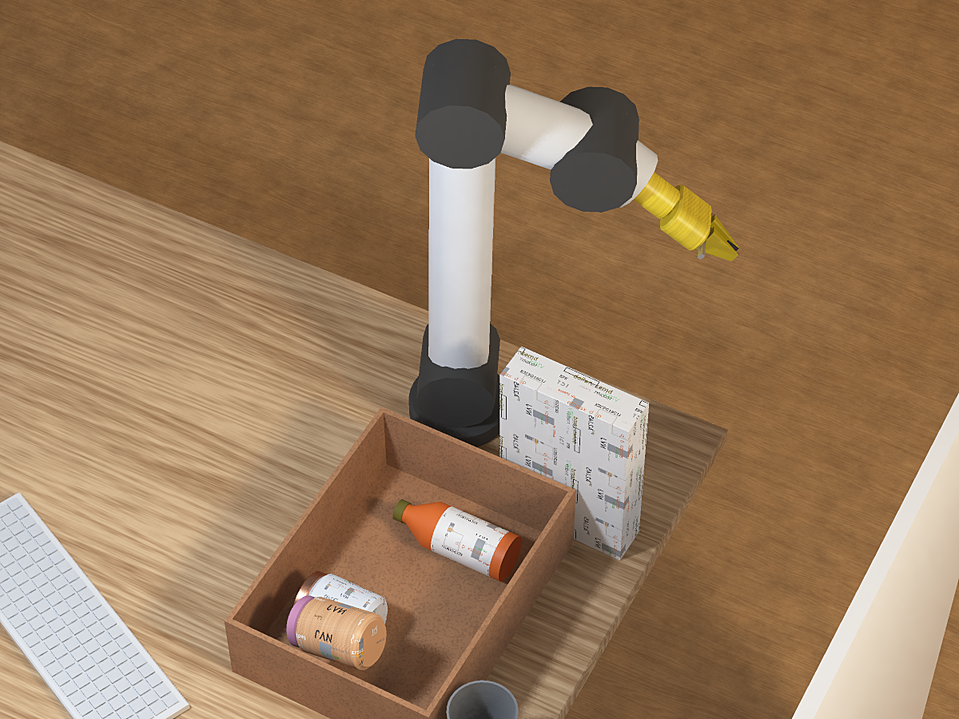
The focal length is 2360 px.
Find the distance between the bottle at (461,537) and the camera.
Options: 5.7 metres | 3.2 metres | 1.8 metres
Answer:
3.2 metres
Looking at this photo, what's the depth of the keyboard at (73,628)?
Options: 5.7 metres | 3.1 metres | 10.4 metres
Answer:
3.1 metres
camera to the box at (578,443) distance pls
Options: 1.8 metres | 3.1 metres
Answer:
3.1 metres
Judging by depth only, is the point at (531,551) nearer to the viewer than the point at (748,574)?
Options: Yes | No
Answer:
Yes
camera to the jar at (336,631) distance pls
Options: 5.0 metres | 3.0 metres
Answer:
3.0 metres
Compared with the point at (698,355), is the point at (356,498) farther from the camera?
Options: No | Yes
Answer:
No
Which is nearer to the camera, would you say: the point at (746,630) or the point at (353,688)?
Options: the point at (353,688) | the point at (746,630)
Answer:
the point at (353,688)
